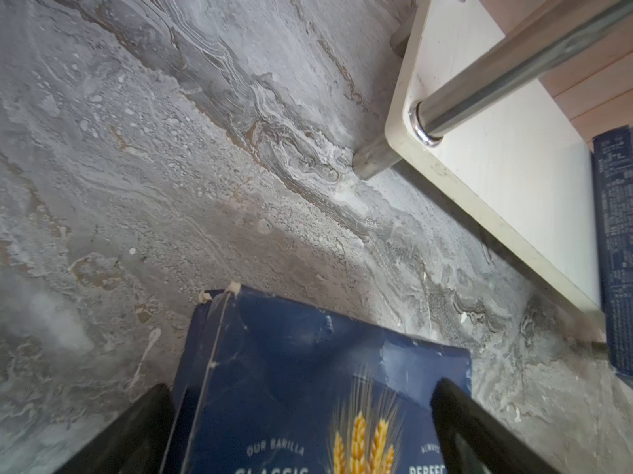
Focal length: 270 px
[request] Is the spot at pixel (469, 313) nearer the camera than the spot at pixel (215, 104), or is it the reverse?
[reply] The spot at pixel (215, 104).
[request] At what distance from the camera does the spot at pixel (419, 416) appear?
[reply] 12.6 cm.
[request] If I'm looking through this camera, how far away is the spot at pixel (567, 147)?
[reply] 31.4 cm.
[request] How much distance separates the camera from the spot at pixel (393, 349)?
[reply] 12.3 cm.
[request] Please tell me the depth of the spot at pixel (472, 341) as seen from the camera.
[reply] 26.6 cm.
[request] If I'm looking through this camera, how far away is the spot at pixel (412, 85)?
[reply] 18.0 cm.
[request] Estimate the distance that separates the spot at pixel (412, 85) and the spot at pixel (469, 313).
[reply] 20.9 cm.
